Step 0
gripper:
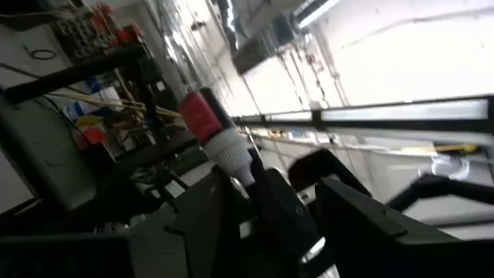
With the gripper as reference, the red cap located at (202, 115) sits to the left.
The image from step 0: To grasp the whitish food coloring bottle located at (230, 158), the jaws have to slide left.
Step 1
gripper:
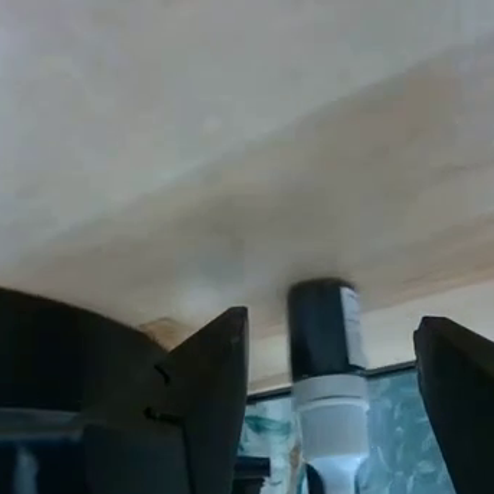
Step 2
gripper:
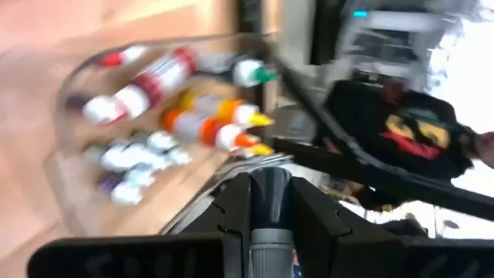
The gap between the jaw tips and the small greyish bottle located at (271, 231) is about 2.9 centimetres.
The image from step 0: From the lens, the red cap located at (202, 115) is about 10.9 centimetres away.
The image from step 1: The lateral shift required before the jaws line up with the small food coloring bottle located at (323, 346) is 0.4 centimetres to the left.
